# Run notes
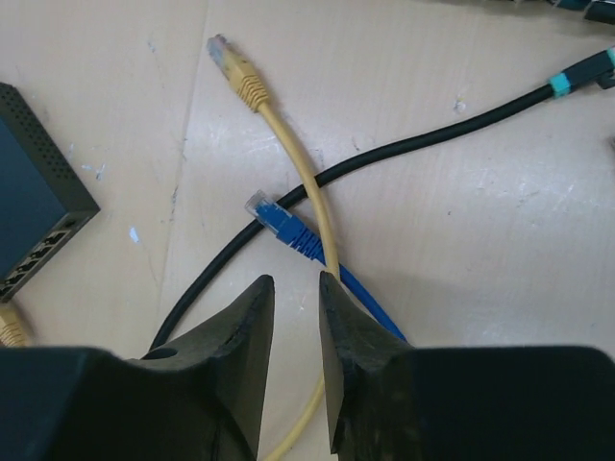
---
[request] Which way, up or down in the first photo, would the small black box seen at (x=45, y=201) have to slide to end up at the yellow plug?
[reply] up
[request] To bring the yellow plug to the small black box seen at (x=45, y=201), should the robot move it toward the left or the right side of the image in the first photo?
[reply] left
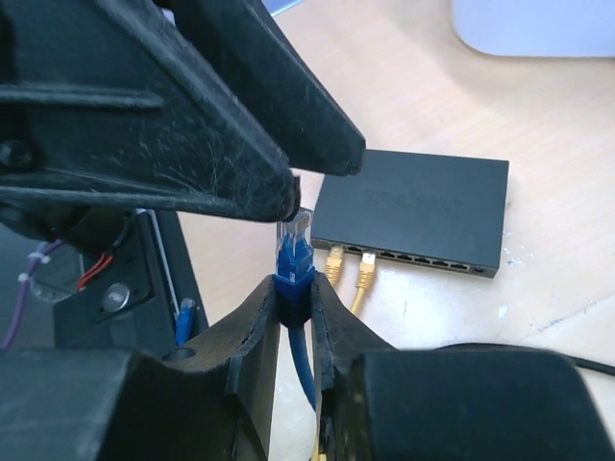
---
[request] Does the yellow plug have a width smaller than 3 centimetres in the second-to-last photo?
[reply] yes
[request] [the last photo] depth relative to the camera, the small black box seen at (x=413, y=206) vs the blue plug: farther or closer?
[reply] farther
